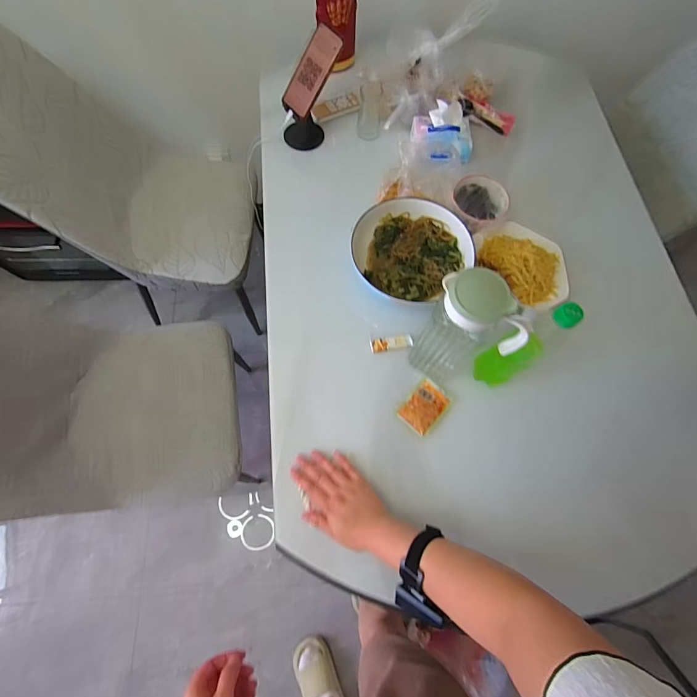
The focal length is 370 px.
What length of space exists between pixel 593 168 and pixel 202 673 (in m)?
1.271

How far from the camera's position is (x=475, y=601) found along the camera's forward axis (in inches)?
15.67

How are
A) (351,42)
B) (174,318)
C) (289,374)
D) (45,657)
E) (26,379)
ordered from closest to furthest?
(289,374)
(26,379)
(351,42)
(45,657)
(174,318)

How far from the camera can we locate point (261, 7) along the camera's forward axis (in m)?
1.160

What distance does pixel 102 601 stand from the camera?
1133mm

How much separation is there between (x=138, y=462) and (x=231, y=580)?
581 millimetres

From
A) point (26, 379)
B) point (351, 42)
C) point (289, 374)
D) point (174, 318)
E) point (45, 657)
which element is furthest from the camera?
point (174, 318)

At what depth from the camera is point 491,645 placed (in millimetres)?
381

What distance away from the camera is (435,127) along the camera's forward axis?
32.20 inches

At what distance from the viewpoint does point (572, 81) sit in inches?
37.65

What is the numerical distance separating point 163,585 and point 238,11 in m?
1.799

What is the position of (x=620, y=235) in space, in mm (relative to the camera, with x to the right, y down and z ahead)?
(662, -276, 908)

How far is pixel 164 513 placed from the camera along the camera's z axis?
122.8 cm

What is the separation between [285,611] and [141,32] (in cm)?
178.9

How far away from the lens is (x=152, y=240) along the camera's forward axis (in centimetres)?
105.6

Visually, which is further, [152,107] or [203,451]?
[152,107]

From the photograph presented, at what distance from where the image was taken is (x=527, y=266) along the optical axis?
0.712 metres

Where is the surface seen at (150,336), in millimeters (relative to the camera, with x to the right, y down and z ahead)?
(-509, -31, 960)

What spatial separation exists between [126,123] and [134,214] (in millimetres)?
279

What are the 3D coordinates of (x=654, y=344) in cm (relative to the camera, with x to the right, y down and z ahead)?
(70.4, -0.9, 85.7)

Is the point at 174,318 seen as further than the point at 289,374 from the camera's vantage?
Yes

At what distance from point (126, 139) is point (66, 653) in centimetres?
150.6
